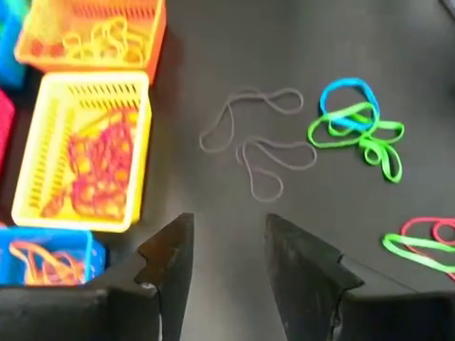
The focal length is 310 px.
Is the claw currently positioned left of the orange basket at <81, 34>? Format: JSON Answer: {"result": false}
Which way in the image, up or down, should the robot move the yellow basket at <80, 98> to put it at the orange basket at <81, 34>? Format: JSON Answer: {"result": "up"}
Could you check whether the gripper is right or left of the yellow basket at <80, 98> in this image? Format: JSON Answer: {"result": "right"}
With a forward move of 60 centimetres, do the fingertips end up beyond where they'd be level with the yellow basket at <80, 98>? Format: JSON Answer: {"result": true}
